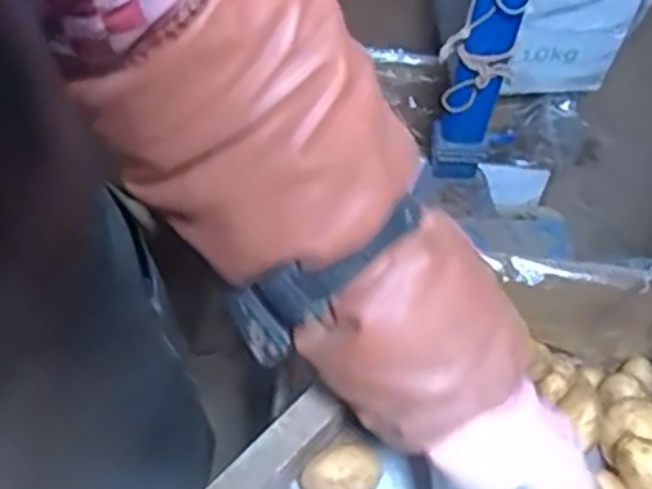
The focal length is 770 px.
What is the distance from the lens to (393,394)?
0.386 metres

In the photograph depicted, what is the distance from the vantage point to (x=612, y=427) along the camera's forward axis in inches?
20.45

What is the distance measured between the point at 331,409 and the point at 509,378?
0.476 ft

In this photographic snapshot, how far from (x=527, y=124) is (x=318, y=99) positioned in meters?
1.011

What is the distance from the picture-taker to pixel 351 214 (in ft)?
1.154

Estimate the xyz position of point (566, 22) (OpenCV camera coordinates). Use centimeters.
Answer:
(34.8, -32.2, 110.8)

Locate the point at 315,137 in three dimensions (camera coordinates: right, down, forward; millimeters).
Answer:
(-5, -47, 337)

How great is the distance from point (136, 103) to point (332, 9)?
0.309ft

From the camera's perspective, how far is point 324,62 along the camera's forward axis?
33.2cm

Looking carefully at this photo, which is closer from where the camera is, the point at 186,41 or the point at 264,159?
the point at 186,41

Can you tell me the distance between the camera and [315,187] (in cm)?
33.9

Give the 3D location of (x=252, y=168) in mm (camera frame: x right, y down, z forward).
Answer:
(-32, -34, 338)

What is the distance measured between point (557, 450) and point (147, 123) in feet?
0.871

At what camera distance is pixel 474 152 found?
108.2 centimetres

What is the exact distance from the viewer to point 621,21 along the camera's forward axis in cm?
114.0

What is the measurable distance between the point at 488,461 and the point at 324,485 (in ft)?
0.400

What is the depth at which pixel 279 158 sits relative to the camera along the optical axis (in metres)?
0.335

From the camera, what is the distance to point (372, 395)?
15.52 inches

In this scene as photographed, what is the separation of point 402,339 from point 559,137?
3.107 feet
